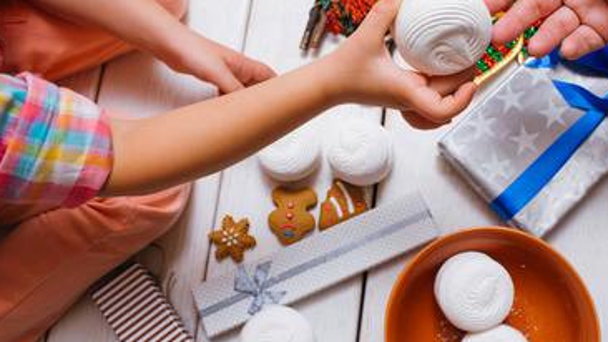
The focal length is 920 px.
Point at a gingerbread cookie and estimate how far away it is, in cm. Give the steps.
Location: (293, 213)
Edges: (286, 243), (298, 190)
Size in pixels = sqrt((298 - 286)^2 + (243 - 190)^2) = 54 px
Real size: about 4.4 cm
Depth = focal length * real size / size in pixels = 920 * 4.4 / 54 = 75.0 cm
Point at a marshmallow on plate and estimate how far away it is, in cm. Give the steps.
Location: (474, 291)
Edges: (447, 259), (500, 322)
Size in pixels = sqrt((500 - 447)^2 + (322 - 259)^2) = 82 px
Real size: about 6.0 cm
Depth = focal length * real size / size in pixels = 920 * 6.0 / 82 = 67.3 cm
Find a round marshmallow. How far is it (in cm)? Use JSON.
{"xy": [442, 24], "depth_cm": 57.6}
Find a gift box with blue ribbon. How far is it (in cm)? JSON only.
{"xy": [568, 123], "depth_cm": 72.5}
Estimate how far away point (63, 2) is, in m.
0.70
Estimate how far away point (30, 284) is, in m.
0.70
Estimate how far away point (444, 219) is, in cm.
74.2
